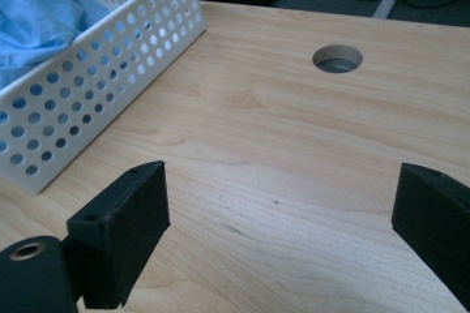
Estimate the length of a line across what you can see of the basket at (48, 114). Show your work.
Actual size ~ 7.3 cm
Edge pixels: (60, 54), (118, 112)
Apparent size = sqrt((118 - 60)**2 + (112 - 54)**2) = 82 px
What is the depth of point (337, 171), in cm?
21.2
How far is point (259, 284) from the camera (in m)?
0.172
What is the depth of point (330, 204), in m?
0.197
